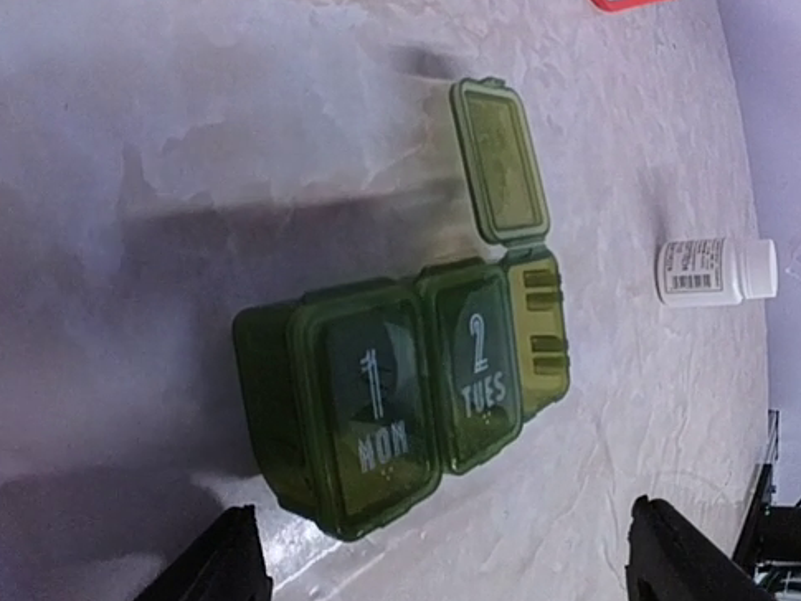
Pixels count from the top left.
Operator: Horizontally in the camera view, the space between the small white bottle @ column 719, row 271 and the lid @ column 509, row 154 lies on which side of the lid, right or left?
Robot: Right
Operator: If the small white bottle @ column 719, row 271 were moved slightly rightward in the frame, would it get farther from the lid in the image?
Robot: Yes
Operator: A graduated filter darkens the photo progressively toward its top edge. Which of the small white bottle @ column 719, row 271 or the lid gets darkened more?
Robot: The lid
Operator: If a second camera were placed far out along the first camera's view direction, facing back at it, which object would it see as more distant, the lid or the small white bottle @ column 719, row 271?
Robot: The lid
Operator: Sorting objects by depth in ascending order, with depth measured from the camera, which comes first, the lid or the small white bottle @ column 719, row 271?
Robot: The lid
